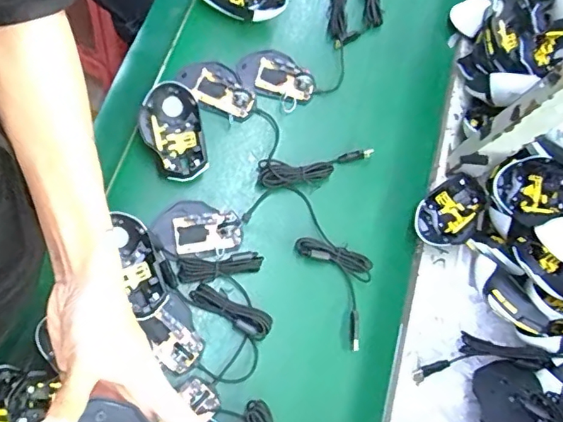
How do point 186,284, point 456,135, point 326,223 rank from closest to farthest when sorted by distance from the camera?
point 186,284
point 326,223
point 456,135

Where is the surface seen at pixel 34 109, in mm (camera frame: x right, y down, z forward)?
(-175, -72, 347)

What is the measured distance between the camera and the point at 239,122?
2.216 ft

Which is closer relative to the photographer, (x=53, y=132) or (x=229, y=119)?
(x=53, y=132)

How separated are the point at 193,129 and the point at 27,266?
286mm

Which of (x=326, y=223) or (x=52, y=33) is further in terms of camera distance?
(x=326, y=223)

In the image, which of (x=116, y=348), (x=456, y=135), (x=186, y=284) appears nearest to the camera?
(x=116, y=348)

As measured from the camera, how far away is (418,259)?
663mm

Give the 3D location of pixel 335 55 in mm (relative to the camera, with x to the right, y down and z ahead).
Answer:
(78, -226, 726)

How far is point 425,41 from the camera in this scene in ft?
2.570

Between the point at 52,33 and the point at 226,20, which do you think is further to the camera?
the point at 226,20

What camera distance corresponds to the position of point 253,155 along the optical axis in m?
0.656

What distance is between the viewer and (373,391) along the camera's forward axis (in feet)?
1.978

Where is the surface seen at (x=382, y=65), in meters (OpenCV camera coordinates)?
(0.148, -0.214, 0.737)

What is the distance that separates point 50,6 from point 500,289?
55.4 cm

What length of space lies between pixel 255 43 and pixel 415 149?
28.0cm

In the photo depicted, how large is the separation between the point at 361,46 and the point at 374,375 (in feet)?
1.513

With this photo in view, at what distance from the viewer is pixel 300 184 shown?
64.9 centimetres

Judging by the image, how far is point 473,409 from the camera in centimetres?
60.0

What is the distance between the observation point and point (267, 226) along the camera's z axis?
63.2 centimetres

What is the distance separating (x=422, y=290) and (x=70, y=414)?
1.516ft

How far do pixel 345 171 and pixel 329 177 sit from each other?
0.080 feet

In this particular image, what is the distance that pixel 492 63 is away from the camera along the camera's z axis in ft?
2.320
